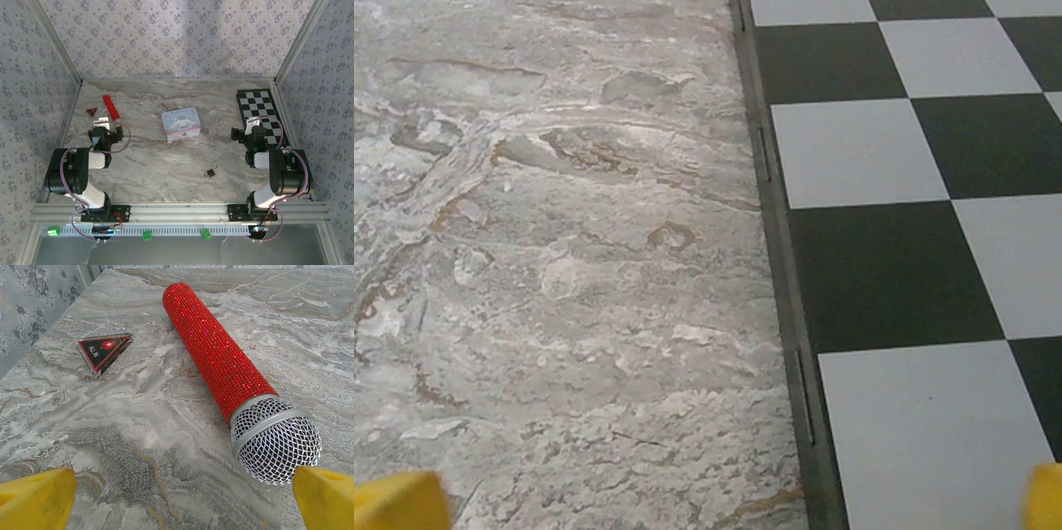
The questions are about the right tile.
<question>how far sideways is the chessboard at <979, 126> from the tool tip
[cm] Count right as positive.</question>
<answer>6.7</answer>
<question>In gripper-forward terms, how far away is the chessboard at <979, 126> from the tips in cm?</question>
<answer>9.8</answer>
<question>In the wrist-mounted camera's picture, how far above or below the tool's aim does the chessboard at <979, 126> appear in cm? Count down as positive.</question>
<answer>-3.6</answer>
